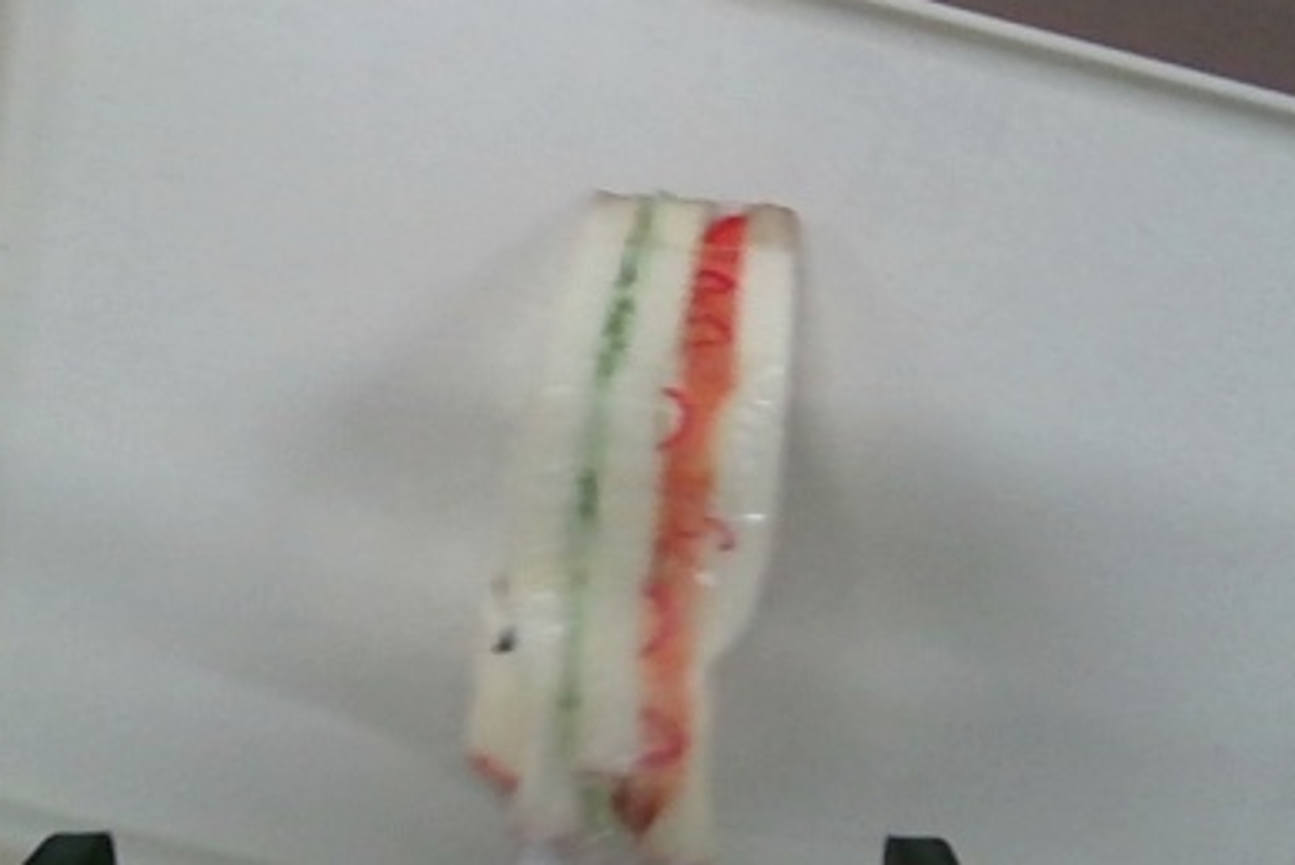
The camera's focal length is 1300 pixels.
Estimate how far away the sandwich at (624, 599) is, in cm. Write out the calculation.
True size ≈ 15.1 cm
Edges: (579, 854), (695, 203)
Apparent size = √((695 − 579)² + (854 − 203)²) = 661 px
Depth = focal length × true size / apparent size = 1300 × 15.1 / 661 = 29.7 cm
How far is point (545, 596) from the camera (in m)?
0.280
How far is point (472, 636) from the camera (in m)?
0.321
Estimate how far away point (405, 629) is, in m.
0.321
